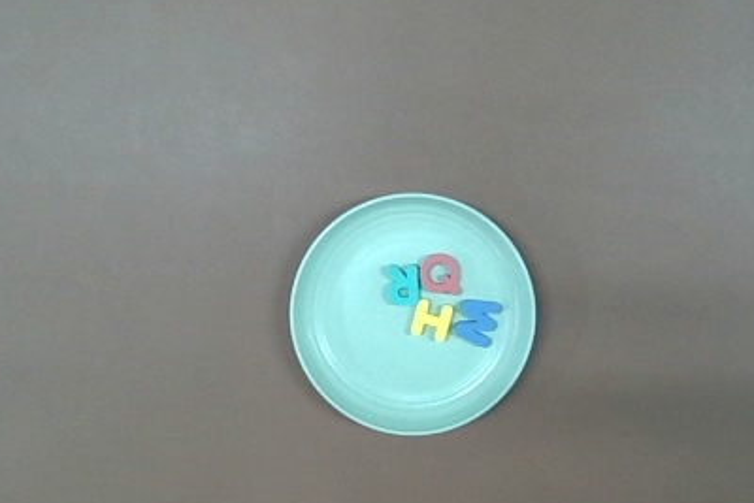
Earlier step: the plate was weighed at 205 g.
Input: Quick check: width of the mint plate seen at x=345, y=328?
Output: 20.0 centimeters
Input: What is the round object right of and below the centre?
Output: A mint green plate
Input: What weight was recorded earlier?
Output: The recorded weight was 205 g.
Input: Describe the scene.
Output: A round mint green plate sits on a plain brownish-grey surface. On it are four colourful toy letters: a teal R, a red Q, a yellow H and a blue one that looks like an M or W. The rest of the surface is empty.
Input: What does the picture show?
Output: The picture shows four colourful toy letters on a mint green plate, seen from above on a plain brownish-grey surface.
